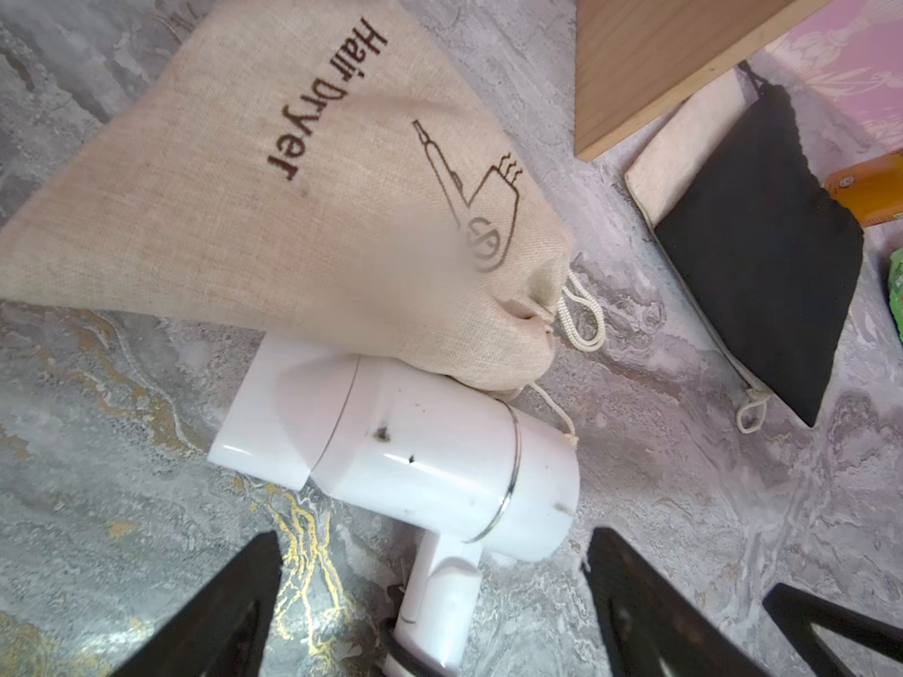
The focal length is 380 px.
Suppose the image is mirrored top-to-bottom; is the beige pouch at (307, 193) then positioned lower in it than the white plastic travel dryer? Yes
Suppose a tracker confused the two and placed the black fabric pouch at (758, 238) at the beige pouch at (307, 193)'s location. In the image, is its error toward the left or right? Left
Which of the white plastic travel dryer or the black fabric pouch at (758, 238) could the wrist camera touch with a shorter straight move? The white plastic travel dryer
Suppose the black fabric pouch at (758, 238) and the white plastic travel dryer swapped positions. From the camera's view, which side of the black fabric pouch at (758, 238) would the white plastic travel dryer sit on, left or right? Right
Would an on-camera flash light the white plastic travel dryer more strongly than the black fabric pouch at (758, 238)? Yes
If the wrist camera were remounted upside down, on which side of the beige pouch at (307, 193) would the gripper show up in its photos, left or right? Left
